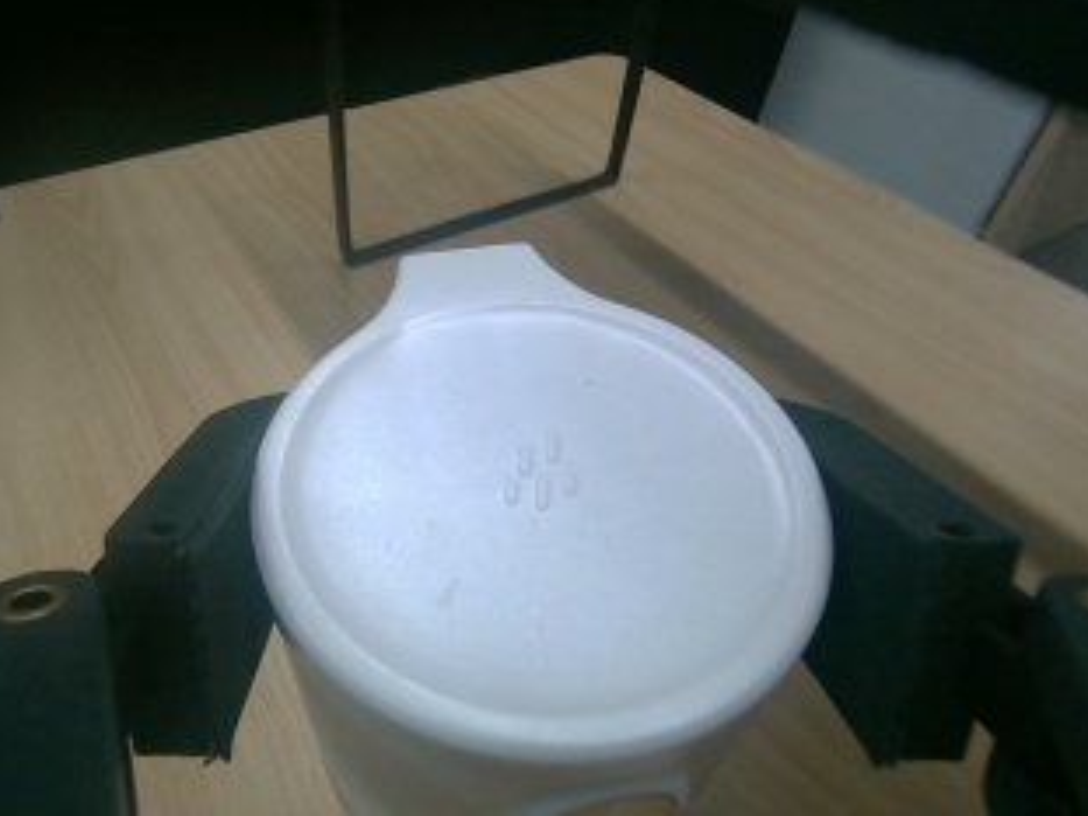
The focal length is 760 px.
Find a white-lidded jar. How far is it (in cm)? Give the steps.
Location: (540, 509)
Edges: (257, 530), (827, 530)
Apparent size = 827 − 257 = 570 px
Actual size ≈ 6.0 cm
Distance from the camera = focal length × actual size / apparent size = 760 × 6.0 / 570 = 8.0 cm
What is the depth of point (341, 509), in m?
0.082
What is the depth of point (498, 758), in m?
0.066
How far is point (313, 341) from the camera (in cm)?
53.8
